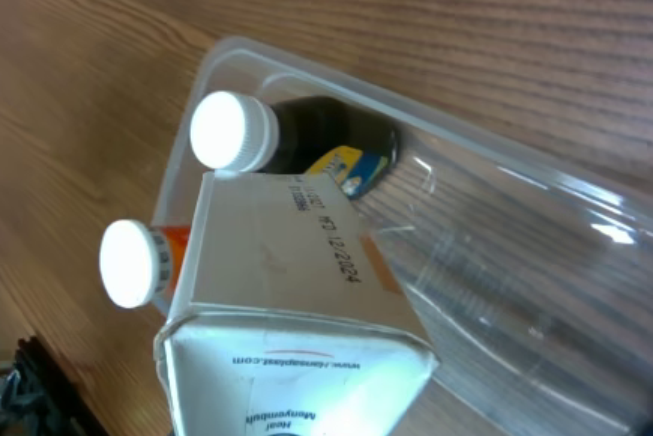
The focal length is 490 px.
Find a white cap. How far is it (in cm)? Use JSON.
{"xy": [234, 127], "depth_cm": 17.8}
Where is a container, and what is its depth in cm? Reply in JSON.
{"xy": [571, 281], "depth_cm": 21.3}
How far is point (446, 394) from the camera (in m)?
0.251
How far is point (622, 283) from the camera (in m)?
0.202
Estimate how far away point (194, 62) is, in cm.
35.2
